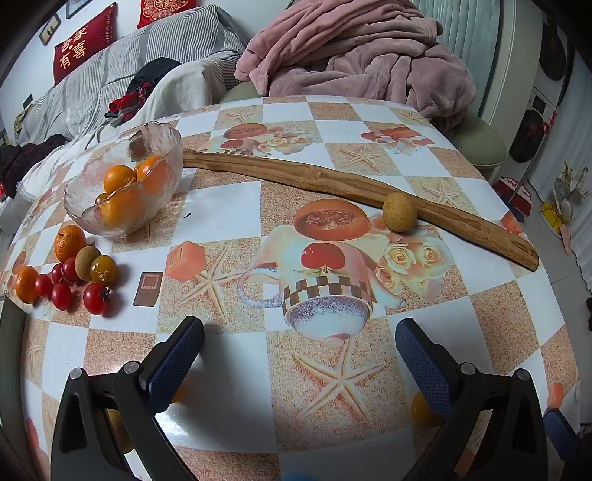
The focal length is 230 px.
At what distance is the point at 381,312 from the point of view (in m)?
0.12

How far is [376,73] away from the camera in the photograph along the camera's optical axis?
39.2 centimetres

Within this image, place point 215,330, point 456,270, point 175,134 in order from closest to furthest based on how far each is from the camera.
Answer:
point 215,330
point 456,270
point 175,134

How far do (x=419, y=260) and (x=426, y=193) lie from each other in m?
0.08

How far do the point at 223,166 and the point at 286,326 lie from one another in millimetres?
152

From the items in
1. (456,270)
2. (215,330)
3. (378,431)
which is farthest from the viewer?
(456,270)

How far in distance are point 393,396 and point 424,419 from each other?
0.02 meters

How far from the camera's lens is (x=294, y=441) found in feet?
0.24

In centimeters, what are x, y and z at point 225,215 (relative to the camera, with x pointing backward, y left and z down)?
(-16.4, 5.2, -1.9)

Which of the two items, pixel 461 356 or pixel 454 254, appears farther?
pixel 454 254

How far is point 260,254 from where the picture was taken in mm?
141

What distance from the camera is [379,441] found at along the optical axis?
0.234 feet

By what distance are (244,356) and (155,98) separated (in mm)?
748

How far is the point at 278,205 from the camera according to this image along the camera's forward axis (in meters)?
0.17

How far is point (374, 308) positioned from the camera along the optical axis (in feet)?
0.39

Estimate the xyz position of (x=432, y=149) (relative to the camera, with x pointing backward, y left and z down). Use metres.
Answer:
(-0.233, -0.168, -0.116)

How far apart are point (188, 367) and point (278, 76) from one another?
2.047ft

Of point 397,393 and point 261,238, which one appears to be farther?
point 261,238

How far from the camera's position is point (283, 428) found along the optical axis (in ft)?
0.26

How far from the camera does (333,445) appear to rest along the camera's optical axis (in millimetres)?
72

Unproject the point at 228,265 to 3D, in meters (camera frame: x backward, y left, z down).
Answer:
(-0.136, 0.042, 0.015)

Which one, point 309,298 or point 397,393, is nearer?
point 397,393

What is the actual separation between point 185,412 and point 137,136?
248 mm
